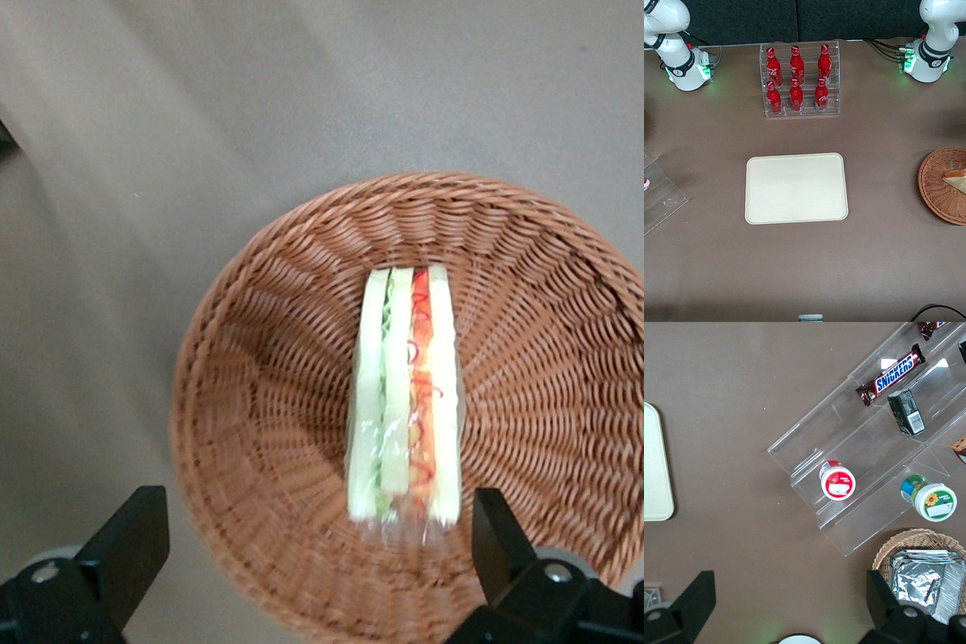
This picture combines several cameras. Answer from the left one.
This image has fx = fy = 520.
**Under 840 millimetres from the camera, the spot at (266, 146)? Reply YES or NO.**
YES

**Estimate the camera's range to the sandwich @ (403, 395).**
Roughly 9.9 inches from the viewpoint.

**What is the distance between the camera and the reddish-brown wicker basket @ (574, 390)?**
12.6 inches or so.

